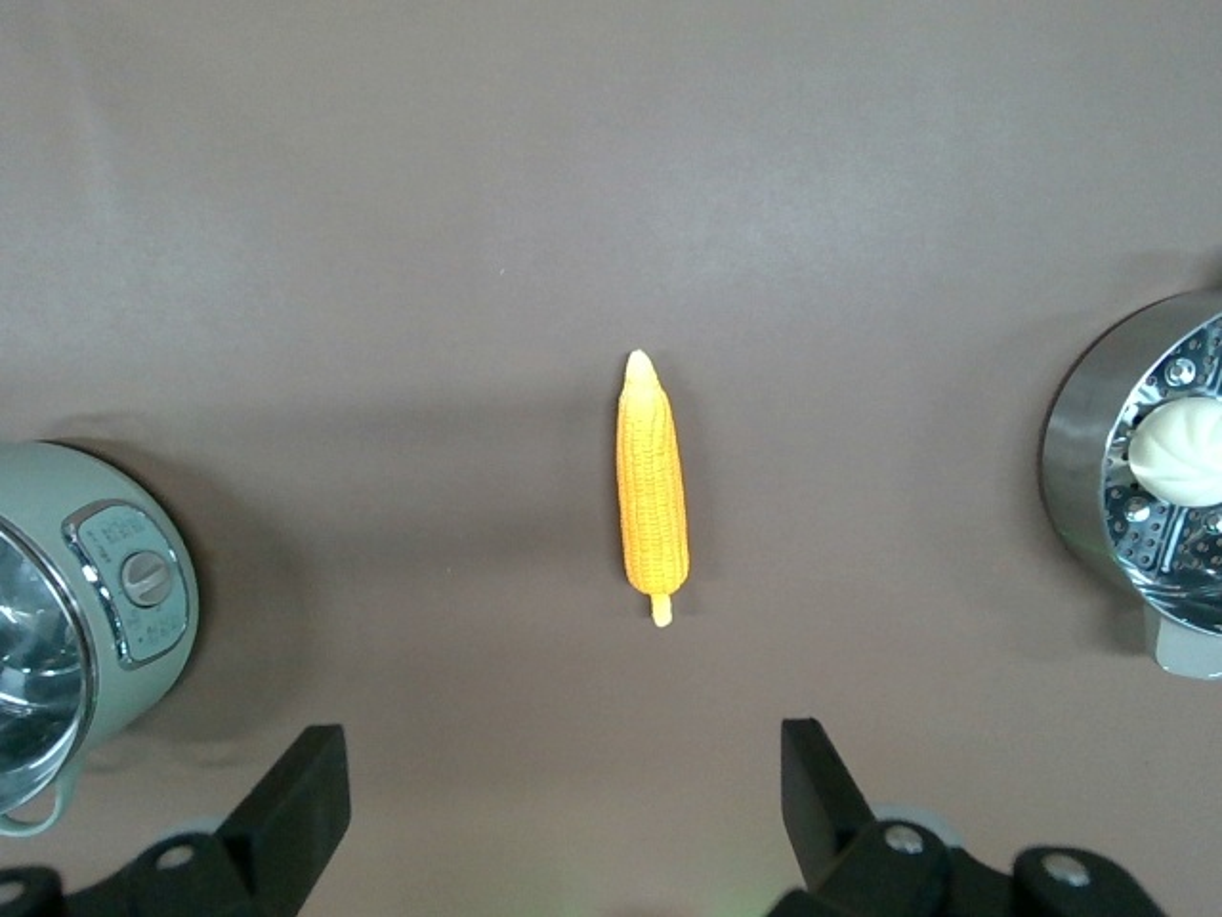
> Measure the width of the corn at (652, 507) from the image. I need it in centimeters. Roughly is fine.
5
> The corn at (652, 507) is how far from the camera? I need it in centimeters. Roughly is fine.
54
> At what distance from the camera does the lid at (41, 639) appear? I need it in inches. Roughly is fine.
21
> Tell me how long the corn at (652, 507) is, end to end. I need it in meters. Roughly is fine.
0.21
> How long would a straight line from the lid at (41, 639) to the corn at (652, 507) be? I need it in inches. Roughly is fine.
18
